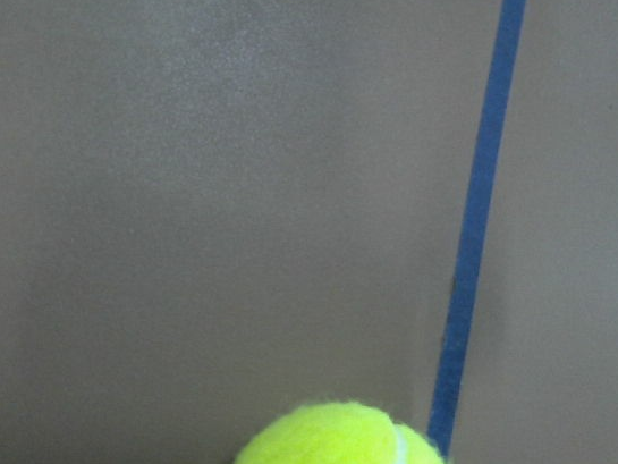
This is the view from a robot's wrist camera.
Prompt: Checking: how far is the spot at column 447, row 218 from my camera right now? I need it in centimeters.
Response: 19.1 cm.

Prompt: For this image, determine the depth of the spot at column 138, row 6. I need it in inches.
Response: 6.6 in.

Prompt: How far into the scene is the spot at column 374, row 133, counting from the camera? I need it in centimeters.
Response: 18.6 cm.

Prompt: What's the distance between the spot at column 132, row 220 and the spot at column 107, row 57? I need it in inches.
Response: 2.0 in.

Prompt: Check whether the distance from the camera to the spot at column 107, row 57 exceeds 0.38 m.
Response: No.

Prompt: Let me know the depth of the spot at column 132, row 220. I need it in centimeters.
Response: 16.3 cm.

